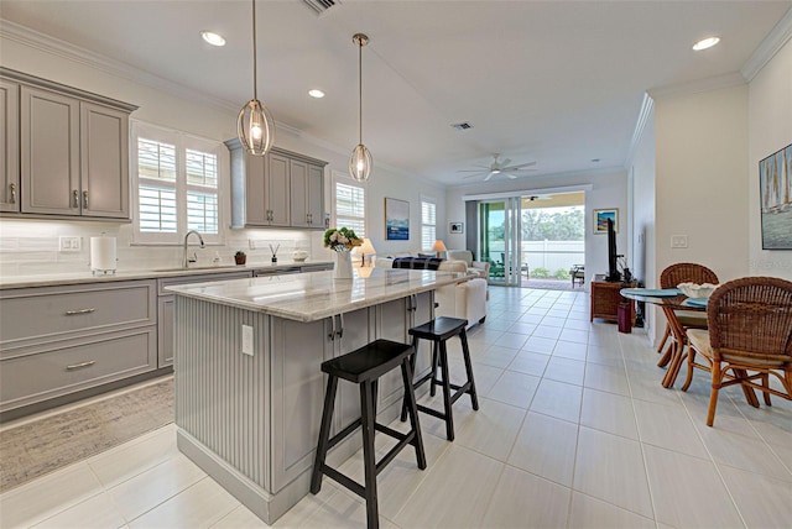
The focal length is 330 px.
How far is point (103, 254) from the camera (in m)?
2.75
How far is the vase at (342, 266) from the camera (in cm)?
238.3
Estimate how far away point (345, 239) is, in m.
2.26
